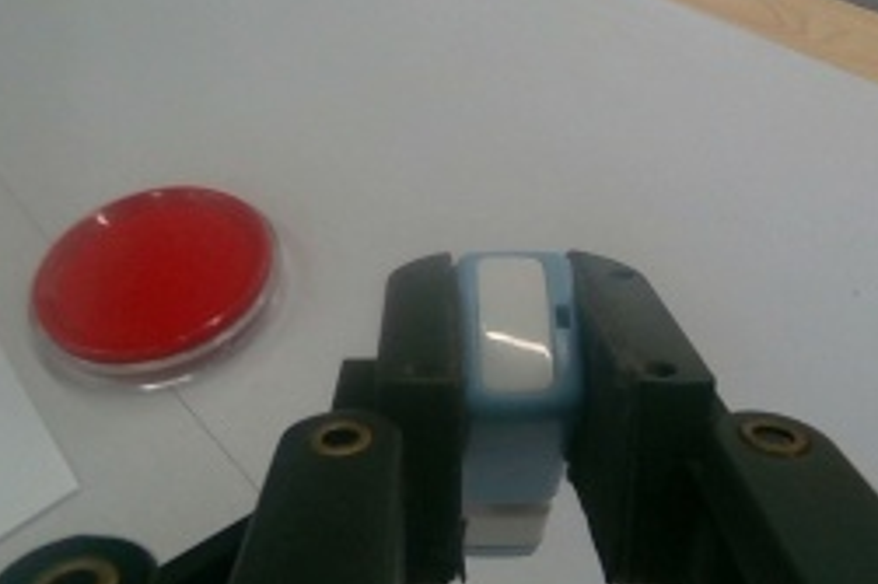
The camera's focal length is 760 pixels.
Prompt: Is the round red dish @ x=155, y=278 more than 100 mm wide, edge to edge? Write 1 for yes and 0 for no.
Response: 0

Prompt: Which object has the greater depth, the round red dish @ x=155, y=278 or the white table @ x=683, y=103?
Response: the white table

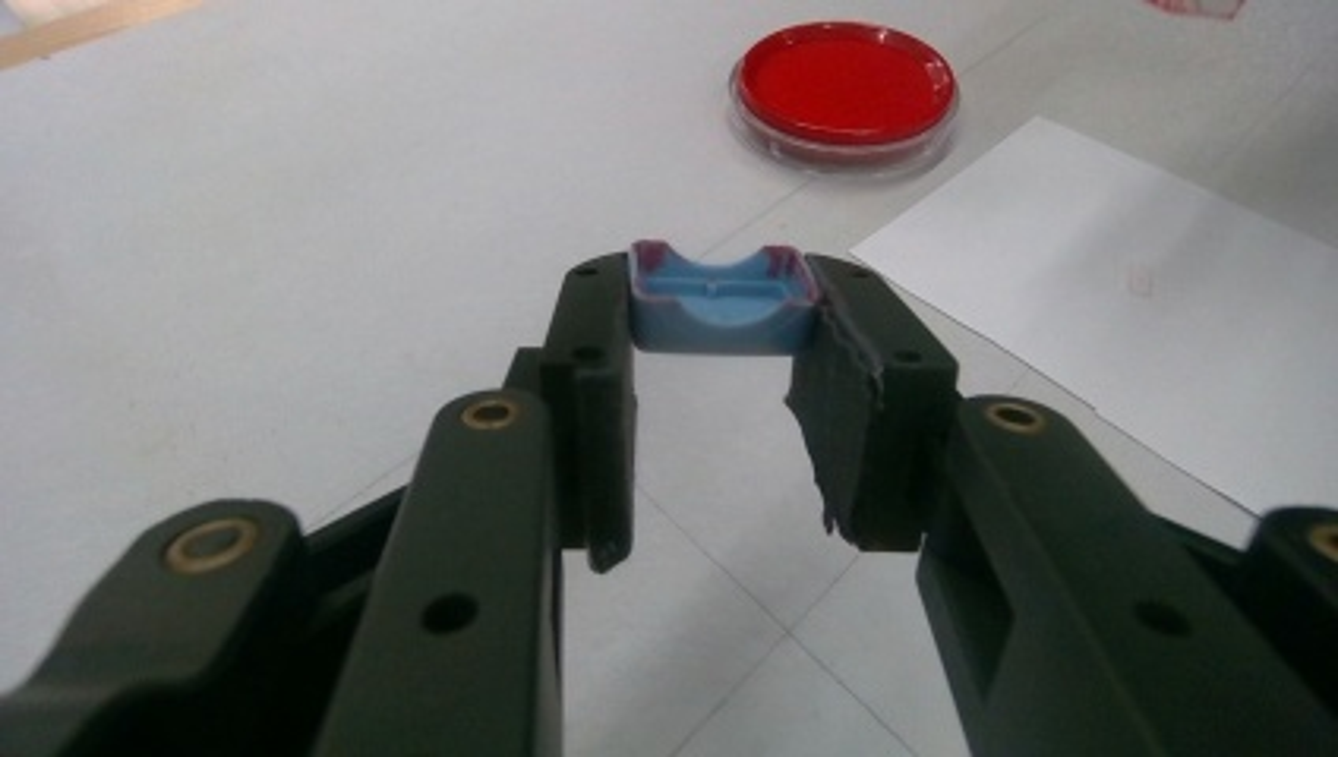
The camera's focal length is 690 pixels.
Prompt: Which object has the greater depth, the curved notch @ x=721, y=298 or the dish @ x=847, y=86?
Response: the dish

